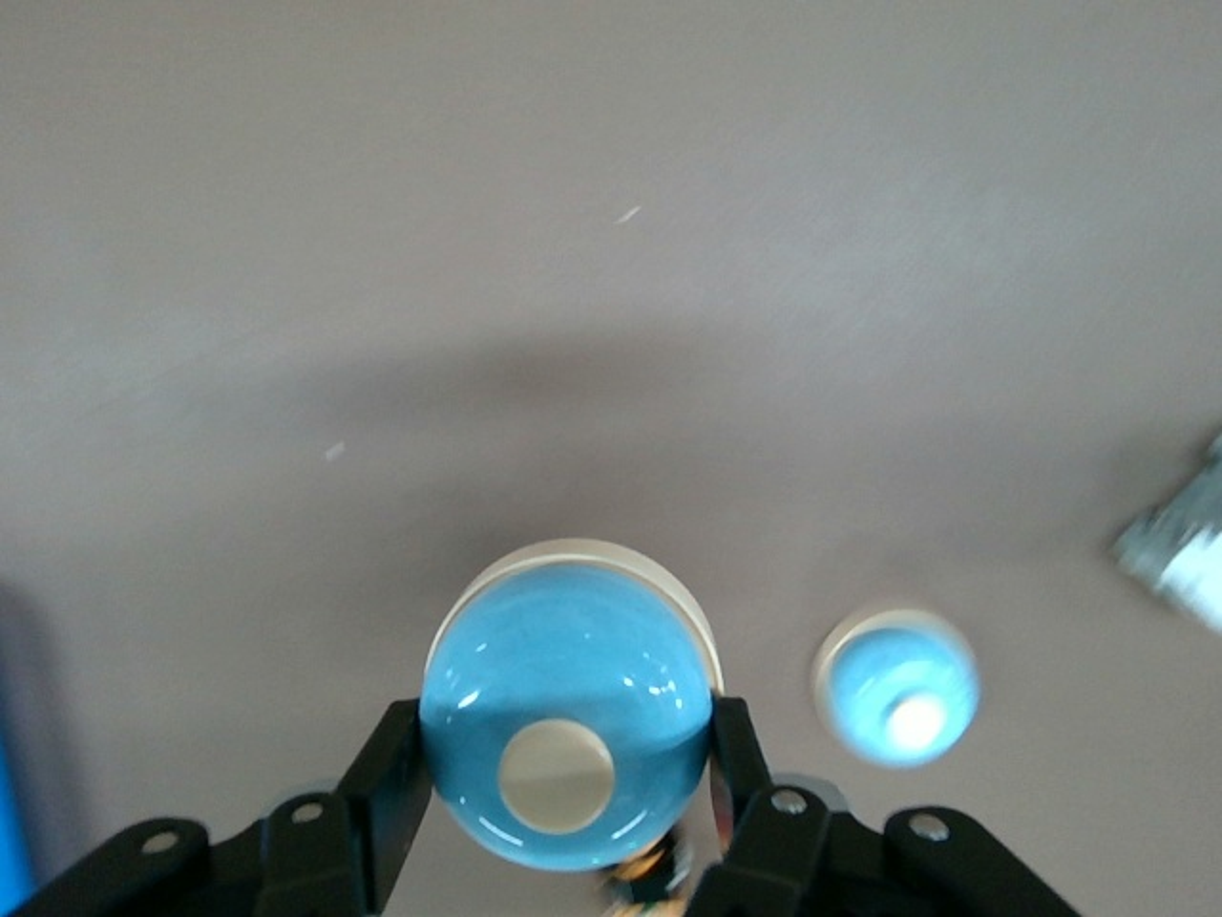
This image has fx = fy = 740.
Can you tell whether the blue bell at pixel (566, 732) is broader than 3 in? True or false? False.
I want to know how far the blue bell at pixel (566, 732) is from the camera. 12.2 cm.
